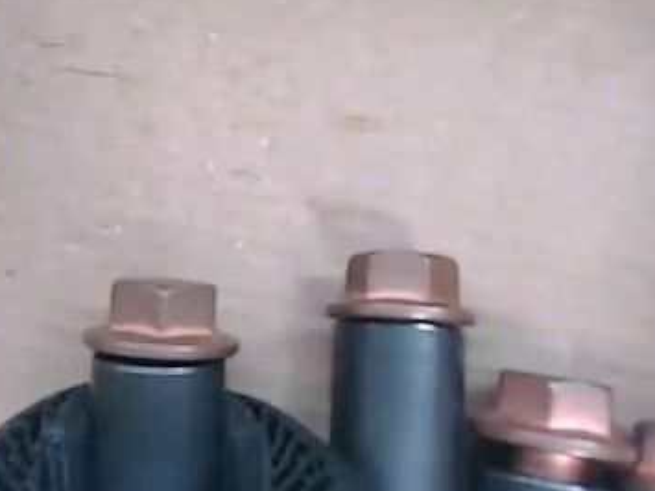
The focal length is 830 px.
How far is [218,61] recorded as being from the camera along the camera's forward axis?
0.140 metres

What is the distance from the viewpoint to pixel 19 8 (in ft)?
0.474

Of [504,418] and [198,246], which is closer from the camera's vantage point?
[504,418]

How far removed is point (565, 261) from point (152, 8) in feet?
0.264

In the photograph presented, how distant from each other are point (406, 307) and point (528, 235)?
0.030 meters

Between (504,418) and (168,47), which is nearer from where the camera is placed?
(504,418)

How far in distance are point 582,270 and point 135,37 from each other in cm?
8.3

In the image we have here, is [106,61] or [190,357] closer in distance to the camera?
[190,357]

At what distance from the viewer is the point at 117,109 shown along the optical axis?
0.140 m

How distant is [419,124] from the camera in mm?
137

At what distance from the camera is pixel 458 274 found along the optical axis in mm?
120

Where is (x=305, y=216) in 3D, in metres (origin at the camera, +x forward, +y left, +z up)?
(0.135, 0.004, 0.005)

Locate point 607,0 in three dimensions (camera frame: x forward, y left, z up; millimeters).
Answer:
(139, -45, 39)

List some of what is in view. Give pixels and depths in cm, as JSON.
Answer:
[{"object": "cardboard box", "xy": [425, 13], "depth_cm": 14.0}]

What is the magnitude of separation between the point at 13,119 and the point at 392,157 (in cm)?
6.5

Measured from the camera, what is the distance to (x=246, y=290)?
0.133m

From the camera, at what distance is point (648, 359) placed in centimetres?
12.9

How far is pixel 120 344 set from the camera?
0.344 ft
